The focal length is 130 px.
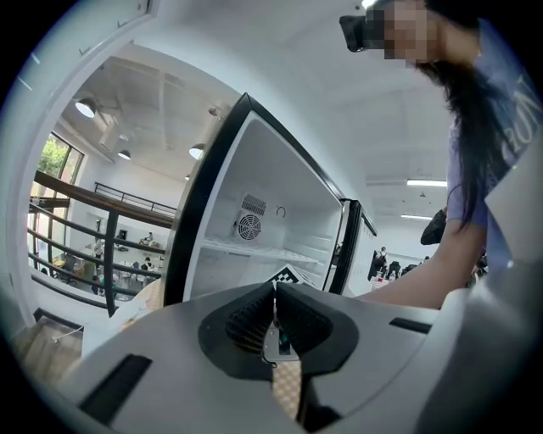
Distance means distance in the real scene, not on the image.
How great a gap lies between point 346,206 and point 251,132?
14.10 inches

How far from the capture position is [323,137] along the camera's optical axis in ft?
5.913

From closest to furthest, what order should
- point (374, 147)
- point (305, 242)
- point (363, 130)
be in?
point (305, 242) < point (363, 130) < point (374, 147)

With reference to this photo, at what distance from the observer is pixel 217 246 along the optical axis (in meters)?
0.183

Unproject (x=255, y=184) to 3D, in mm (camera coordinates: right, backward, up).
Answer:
(-52, -371, 101)

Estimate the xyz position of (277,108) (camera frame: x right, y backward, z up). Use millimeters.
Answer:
(41, -1156, 1205)

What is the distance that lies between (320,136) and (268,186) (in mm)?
1954

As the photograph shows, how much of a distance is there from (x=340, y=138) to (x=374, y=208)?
3.941 metres

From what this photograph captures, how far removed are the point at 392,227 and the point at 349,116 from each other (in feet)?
16.714

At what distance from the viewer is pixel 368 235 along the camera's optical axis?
502 millimetres

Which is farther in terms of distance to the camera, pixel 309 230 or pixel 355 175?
pixel 355 175

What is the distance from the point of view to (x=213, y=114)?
1.881 m

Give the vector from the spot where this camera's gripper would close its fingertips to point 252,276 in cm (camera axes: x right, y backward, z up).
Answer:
(-8.2, -32.0, -15.5)

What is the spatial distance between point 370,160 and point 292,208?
379.5 cm

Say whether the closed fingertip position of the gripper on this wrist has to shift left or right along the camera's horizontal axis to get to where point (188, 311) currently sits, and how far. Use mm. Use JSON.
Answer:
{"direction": "left", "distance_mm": 56}

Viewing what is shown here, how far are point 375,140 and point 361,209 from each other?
3307 millimetres

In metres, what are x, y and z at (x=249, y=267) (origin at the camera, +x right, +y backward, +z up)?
(-0.083, -0.420, -0.169)

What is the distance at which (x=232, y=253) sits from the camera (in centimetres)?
37.8

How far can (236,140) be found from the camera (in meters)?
0.141

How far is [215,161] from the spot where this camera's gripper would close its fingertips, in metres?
0.138

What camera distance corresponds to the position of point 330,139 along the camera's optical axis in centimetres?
195.1

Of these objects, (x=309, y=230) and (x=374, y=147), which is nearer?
(x=309, y=230)

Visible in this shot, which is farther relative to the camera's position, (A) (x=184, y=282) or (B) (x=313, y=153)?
(B) (x=313, y=153)

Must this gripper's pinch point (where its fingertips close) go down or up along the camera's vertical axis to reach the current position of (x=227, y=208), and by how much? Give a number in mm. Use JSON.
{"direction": "up", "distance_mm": 80}

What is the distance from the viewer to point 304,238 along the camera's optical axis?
45.5 centimetres

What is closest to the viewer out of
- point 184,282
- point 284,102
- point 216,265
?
point 184,282

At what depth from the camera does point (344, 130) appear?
7.557 feet
